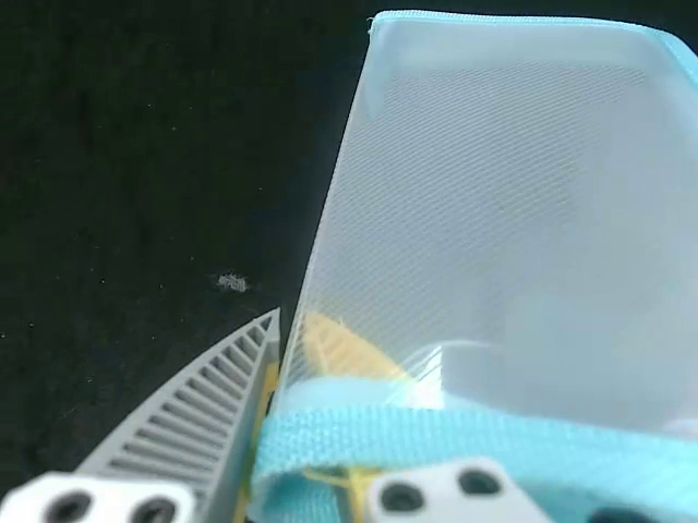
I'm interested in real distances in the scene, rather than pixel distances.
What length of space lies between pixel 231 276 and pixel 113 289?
0.181ft

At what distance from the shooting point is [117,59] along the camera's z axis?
0.765 ft

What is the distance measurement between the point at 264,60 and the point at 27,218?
0.133 metres

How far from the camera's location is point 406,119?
0.759ft

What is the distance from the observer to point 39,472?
23.3 cm

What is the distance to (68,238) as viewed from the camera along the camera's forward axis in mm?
233

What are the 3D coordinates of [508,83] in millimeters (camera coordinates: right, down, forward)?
(81, -81, 234)

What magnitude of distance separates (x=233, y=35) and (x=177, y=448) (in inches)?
8.09

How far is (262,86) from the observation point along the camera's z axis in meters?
0.238

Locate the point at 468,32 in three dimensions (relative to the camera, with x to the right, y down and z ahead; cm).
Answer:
(6.3, -10.6, 23.6)

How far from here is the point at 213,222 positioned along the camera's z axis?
23.8 centimetres

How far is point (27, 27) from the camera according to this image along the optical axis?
0.754 ft

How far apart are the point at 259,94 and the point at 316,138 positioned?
0.035 m

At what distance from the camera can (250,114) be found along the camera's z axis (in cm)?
23.8
